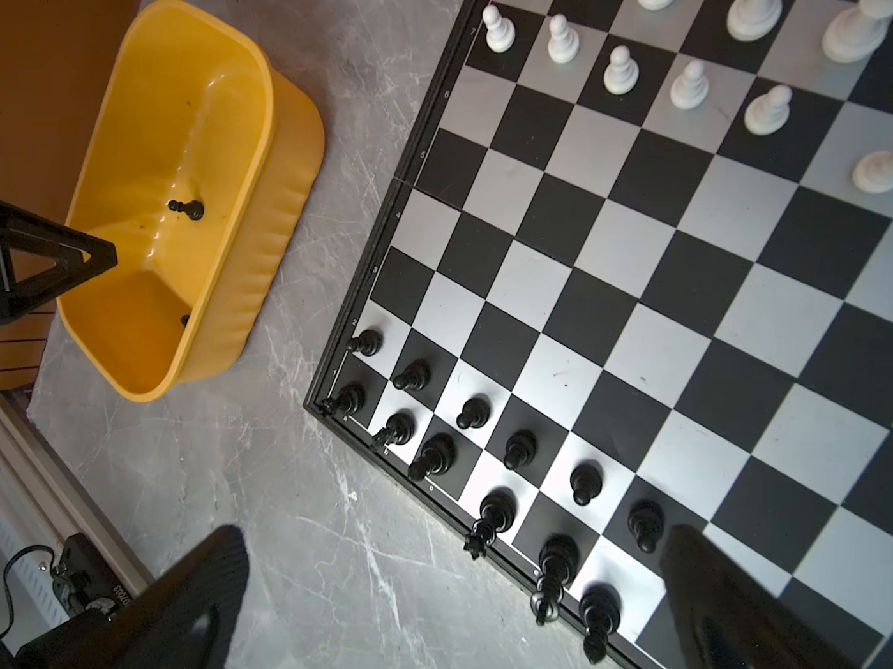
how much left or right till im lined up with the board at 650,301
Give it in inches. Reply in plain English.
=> I'd say 3.9 inches right.
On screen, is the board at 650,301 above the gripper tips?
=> Yes.
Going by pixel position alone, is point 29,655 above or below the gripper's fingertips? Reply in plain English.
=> Point 29,655 appears below the gripper's fingertips in the 2D image.
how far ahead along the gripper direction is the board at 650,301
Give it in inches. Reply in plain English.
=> 5.0 inches more.
